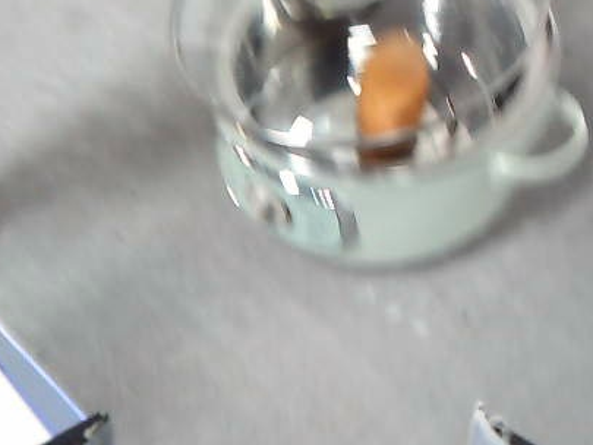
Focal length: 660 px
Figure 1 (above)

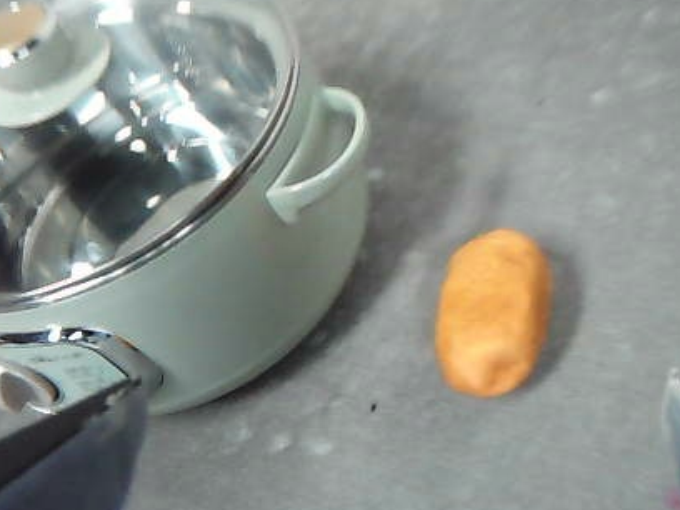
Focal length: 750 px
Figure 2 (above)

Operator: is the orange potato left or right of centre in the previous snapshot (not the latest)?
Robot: right
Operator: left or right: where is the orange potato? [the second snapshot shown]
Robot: right
